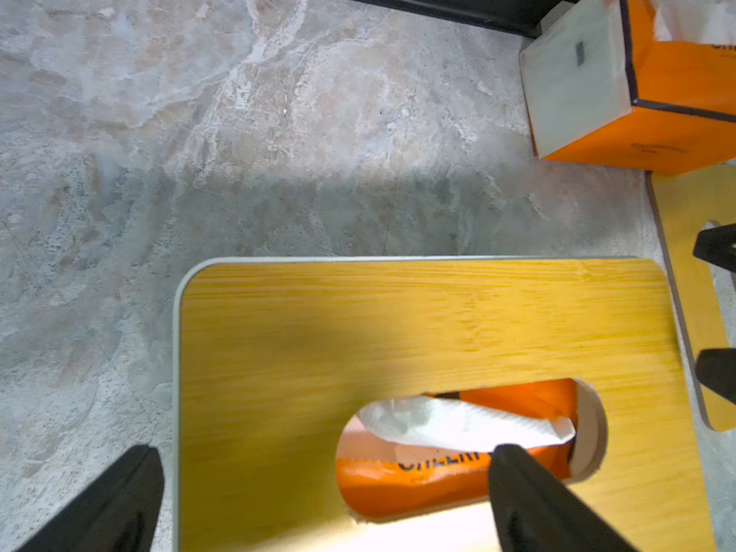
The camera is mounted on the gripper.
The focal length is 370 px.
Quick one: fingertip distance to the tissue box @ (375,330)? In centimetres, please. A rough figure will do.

5

